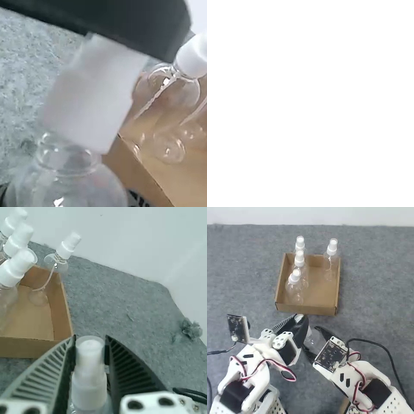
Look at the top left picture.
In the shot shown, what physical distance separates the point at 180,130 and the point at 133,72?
25.6 centimetres

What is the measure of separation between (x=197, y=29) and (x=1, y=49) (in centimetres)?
30.5

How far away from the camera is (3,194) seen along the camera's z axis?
113 mm

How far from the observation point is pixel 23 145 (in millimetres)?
262

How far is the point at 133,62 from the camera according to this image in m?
0.094

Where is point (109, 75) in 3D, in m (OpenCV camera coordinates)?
(0.002, -0.008, 0.094)

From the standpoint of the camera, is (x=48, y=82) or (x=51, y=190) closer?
(x=51, y=190)

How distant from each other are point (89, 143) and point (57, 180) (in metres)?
0.015

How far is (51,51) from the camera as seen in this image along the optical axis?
0.360 metres

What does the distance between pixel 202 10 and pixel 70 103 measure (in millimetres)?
453

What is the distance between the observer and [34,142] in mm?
268

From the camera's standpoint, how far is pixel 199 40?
0.677ft

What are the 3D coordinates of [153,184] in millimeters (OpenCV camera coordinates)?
(33, 53, 219)

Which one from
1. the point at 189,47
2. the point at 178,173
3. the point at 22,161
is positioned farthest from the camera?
the point at 178,173

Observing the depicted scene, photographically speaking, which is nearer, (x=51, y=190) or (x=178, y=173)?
(x=51, y=190)

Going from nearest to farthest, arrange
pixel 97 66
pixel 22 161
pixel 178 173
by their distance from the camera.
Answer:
1. pixel 97 66
2. pixel 22 161
3. pixel 178 173

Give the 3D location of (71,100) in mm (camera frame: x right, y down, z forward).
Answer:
(-9, -1, 95)

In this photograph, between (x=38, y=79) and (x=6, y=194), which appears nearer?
(x=6, y=194)

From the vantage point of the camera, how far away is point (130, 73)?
0.315ft

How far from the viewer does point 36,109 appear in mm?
294

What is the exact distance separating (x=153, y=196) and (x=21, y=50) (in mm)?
206

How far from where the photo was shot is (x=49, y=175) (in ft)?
0.326
